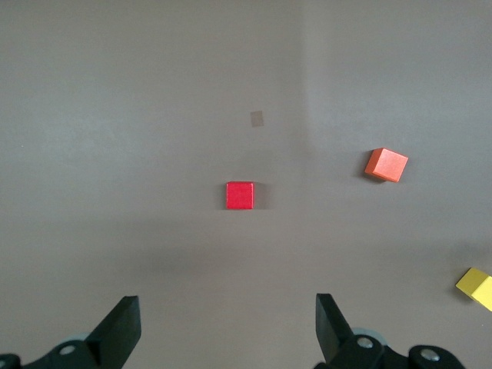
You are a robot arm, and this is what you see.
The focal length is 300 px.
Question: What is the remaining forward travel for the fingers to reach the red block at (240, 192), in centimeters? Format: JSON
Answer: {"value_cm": 39.0}

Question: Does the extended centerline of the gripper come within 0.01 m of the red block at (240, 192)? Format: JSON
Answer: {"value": false}

